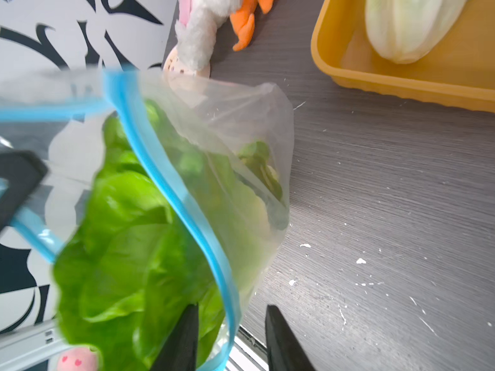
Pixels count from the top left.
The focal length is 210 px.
Compared with the yellow tray at [488, 69], is the gripper farther left? Write 1 for yes and 0 for no.
=> 1
From the camera's perspective, does the hand sit right or left of the bagged cabbage at [407, 25]?
=> left
If the gripper were moved 0.081 m forward, would its fingertips stop short of the yellow tray at [488, 69]? Write 1 for yes and 0 for no.
=> 1
